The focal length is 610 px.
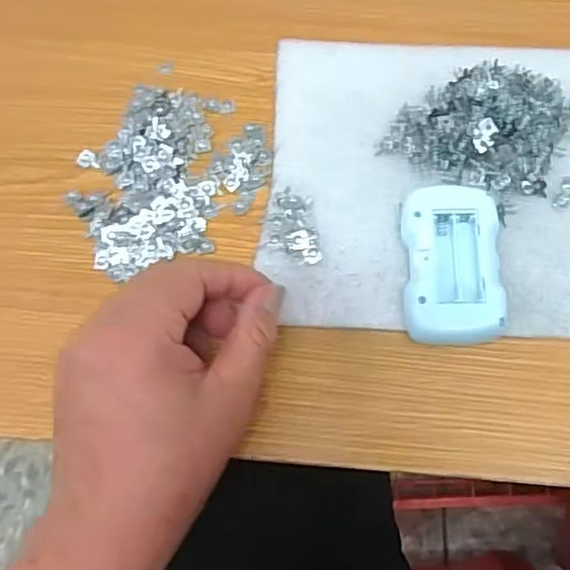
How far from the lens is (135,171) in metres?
0.377

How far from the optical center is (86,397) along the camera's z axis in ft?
0.856

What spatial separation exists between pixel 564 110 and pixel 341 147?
13.6cm

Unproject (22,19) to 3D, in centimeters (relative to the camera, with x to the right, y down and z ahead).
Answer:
(-17.3, -18.0, 42.6)

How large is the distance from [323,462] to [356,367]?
0.164 ft

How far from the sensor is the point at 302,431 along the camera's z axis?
12.54 inches

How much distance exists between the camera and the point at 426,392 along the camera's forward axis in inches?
12.50

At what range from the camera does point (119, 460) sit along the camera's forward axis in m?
0.254

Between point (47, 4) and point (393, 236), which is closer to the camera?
point (393, 236)

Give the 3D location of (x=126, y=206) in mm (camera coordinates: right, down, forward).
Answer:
(-89, -47, 371)

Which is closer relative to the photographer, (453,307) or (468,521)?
(453,307)

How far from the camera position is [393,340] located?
12.88 inches

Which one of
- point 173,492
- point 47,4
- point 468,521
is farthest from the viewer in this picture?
point 468,521

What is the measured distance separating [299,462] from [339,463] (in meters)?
0.020

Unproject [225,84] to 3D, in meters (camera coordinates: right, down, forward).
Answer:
(-0.037, -0.130, 0.393)

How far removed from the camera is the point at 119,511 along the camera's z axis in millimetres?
250

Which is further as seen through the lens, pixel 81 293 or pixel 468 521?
pixel 468 521

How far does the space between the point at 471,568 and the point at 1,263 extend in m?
0.886

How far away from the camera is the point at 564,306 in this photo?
1.021 feet

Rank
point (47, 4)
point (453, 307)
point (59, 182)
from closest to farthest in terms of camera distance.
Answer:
point (453, 307) < point (59, 182) < point (47, 4)

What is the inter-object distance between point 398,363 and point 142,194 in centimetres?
17.9

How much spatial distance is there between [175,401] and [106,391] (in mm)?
26

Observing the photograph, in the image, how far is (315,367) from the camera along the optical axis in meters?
0.327
